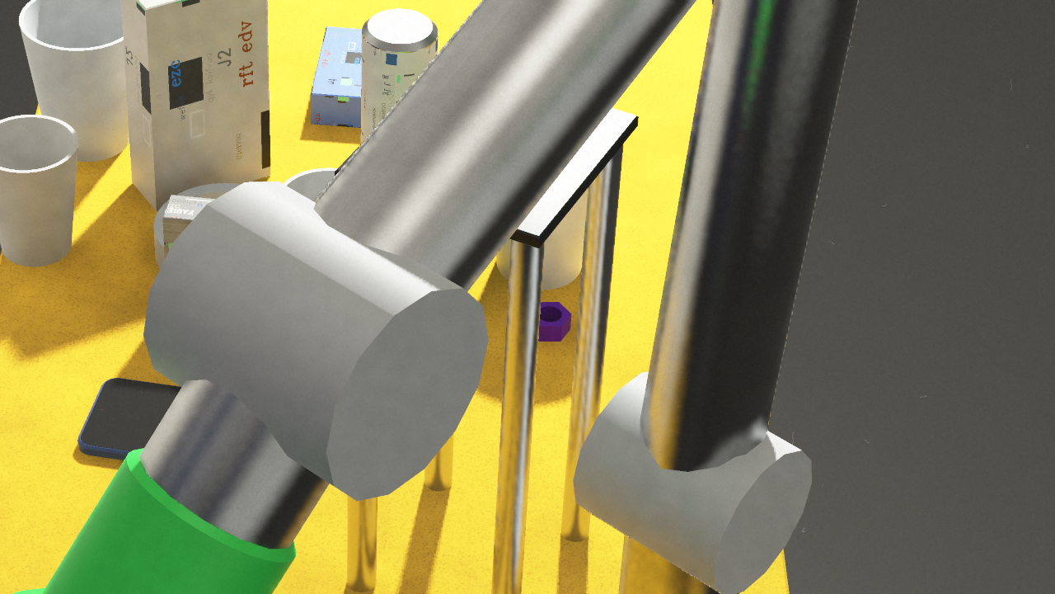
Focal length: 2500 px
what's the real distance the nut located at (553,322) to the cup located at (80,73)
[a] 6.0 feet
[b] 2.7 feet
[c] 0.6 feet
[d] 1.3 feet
d
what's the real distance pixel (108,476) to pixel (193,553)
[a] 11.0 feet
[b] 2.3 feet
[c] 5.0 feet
b
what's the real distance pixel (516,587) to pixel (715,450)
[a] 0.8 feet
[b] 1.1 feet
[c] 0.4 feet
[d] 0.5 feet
a
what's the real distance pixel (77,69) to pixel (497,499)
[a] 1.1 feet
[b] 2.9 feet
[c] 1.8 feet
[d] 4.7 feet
c
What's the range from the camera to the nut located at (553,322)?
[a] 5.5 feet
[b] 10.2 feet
a
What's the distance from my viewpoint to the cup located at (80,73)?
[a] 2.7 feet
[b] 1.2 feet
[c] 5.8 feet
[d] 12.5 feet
c
